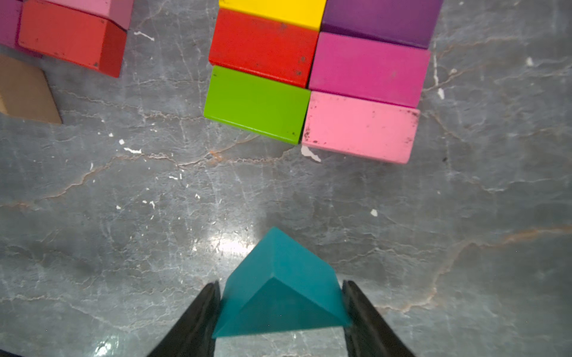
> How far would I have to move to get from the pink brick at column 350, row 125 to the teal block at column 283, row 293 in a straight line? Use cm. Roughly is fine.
9cm
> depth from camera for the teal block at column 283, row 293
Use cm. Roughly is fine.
About 7cm.
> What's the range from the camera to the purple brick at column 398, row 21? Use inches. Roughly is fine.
Looks like 4in.
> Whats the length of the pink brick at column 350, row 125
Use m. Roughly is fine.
Maybe 0.06m.
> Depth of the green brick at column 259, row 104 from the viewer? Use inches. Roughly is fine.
It's roughly 5in from the lens.
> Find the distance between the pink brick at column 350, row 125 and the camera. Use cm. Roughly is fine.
Maybe 11cm.
